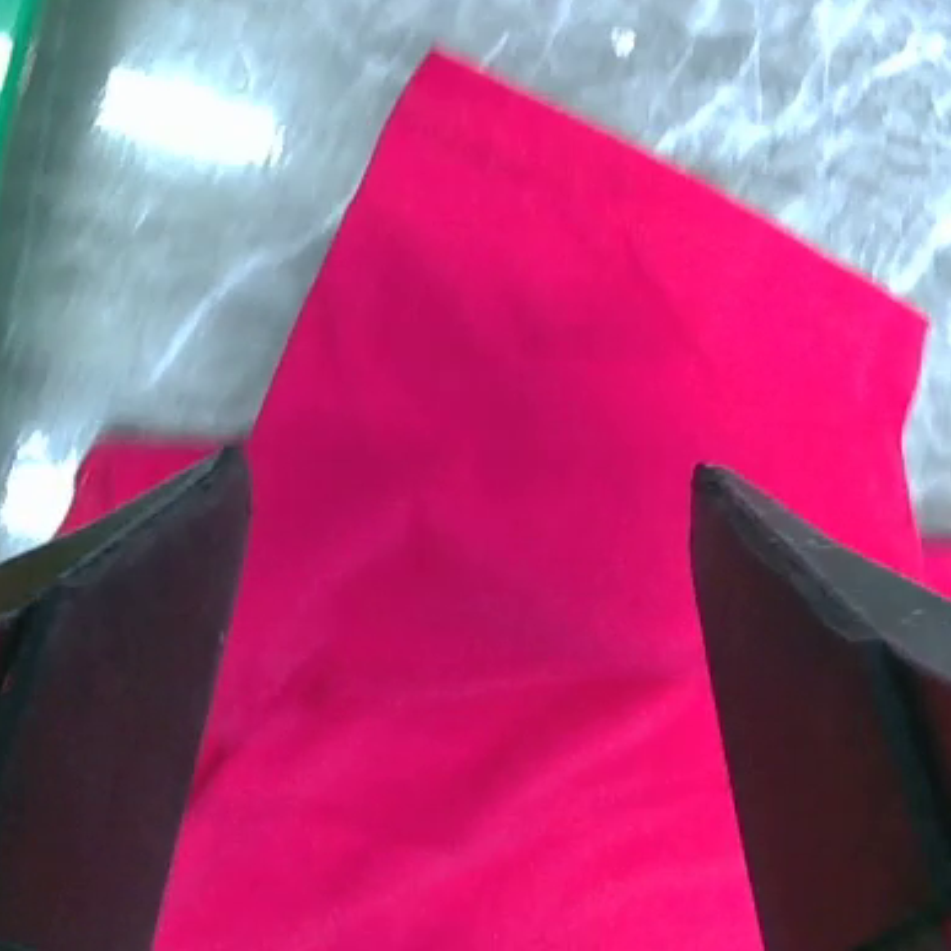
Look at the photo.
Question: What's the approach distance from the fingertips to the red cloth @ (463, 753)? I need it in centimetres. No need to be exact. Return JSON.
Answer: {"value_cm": 1}

